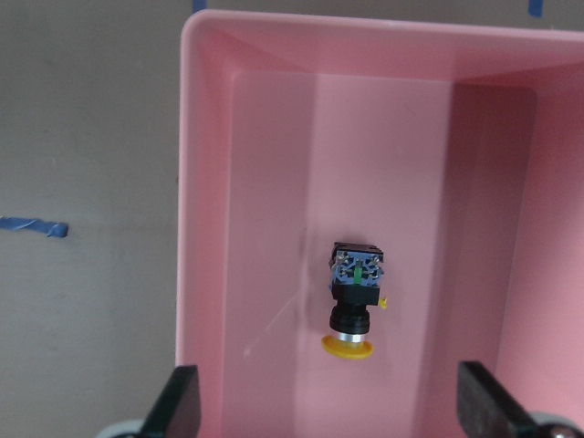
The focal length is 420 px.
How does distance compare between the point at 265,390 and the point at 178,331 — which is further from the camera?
the point at 265,390

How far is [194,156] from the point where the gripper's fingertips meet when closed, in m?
0.128

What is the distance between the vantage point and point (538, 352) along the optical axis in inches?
11.57

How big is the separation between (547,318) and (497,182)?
0.100 m

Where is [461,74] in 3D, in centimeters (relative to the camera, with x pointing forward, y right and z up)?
(28.0, 11.1, 9.7)

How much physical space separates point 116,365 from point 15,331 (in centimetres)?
8.3

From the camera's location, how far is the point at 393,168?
30.9cm

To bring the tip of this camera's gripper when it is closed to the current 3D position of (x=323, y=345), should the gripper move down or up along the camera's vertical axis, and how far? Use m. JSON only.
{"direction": "down", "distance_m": 0.032}

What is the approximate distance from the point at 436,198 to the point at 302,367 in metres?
0.166

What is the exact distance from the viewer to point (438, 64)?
260mm

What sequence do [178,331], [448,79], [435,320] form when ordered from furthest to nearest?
[435,320] > [448,79] > [178,331]

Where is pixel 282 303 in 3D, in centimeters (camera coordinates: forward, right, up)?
(32.5, -0.8, -6.4)

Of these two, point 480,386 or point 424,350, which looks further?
point 424,350

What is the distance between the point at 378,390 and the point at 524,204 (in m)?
0.181

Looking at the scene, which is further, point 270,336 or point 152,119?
point 270,336

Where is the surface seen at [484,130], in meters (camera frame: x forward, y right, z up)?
(0.305, 0.138, 0.065)

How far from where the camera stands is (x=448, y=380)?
33.7 centimetres

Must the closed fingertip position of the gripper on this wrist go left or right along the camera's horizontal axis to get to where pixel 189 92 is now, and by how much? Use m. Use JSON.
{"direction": "left", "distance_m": 0.063}

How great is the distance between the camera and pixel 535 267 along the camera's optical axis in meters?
0.301

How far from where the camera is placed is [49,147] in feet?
1.012

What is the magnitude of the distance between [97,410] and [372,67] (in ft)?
1.104

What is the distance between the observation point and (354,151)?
12.09 inches

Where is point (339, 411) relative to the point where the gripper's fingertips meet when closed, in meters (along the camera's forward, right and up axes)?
(0.180, 0.025, -0.096)

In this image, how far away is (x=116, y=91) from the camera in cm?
30.2

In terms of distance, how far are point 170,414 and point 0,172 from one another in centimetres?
28.3

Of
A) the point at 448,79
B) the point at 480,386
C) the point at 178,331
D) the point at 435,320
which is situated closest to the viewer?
the point at 480,386

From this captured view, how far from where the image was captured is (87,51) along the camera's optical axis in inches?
11.71
